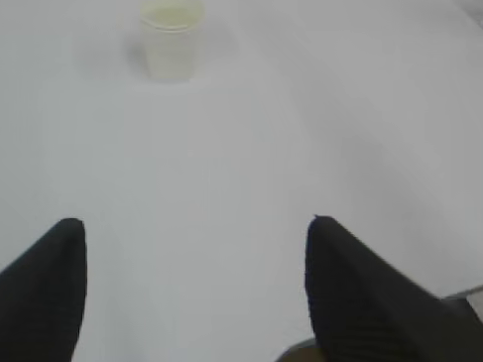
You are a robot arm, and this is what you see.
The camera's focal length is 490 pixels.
the paper cup at pixel <170, 35> left/right of gripper: left
jaw tips to the paper cup at pixel <170, 35> forward along the approach axis (centimetres): 38.0
